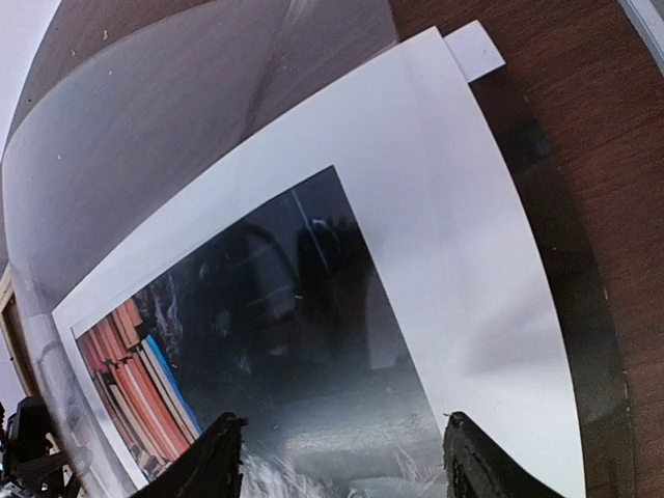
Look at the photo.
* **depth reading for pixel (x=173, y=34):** 14.3 cm
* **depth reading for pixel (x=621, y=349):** 8.4 cm
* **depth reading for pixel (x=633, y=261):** 8.0 cm
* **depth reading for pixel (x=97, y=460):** 30.2 cm
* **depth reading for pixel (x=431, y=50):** 9.6 cm
